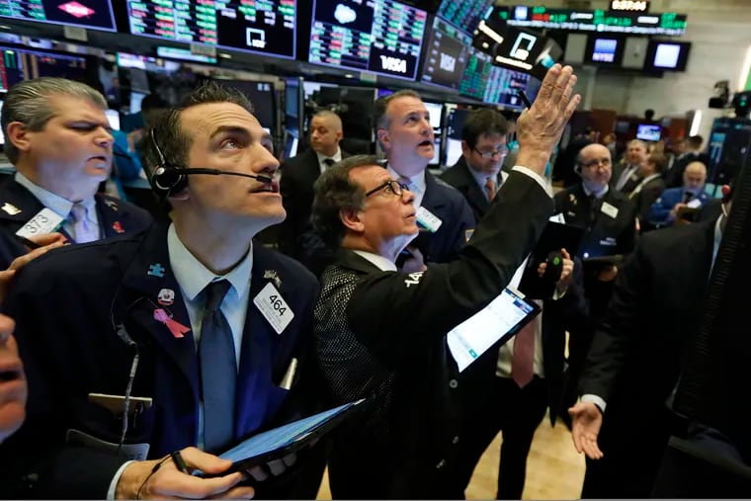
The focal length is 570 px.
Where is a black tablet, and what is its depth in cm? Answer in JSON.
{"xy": [285, 438], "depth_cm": 85.4}
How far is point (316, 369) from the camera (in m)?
1.184
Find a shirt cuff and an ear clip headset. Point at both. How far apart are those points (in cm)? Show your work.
Shirt cuff: pixel (535, 178), depth: about 99.5 cm
Ear clip headset: pixel (180, 174), depth: about 99.5 cm
Difference across the image: about 61.7 cm
Depth difference = 99.5 - 99.5 = 0.0 cm
Total distance = sqrt(difference across the image^2 + depth difference^2) = sqrt(61.7^2 + 0.0^2) = 61.7 cm
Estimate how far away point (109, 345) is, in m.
0.915
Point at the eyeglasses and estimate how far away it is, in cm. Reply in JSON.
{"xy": [389, 188], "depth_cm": 133.1}
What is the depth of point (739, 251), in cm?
57.5
